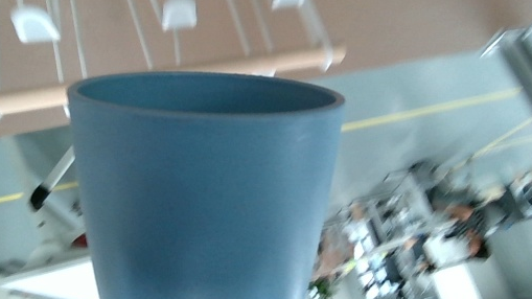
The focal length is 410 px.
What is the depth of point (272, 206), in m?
0.10
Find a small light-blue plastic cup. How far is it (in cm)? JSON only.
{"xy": [205, 244], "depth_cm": 9.8}
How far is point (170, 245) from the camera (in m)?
0.10
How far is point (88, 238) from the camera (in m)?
0.12
